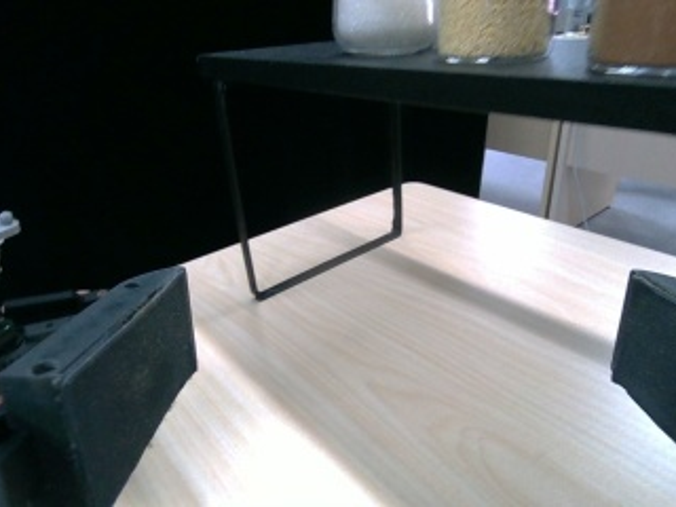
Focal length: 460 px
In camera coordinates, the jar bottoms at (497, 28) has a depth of 20.5 cm.
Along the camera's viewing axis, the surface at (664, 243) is 176.1 cm out.
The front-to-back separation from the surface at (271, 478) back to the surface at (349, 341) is 10.8 cm.
